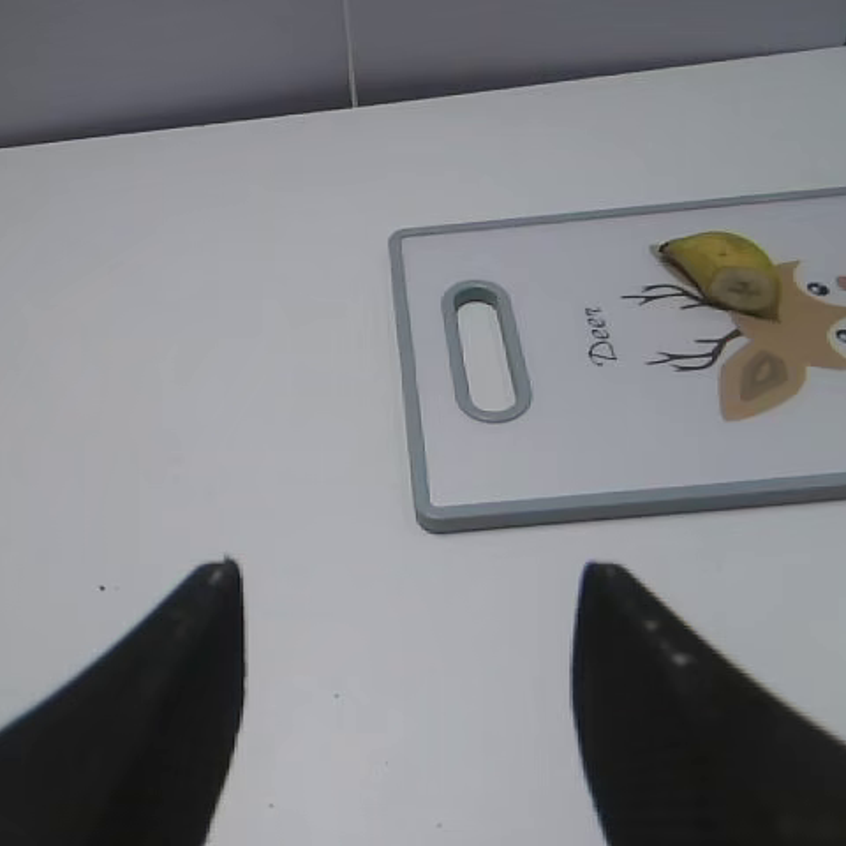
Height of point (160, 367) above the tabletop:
0.0 cm
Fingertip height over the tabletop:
23.9 cm
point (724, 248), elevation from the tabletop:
3.0 cm
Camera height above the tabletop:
34.9 cm
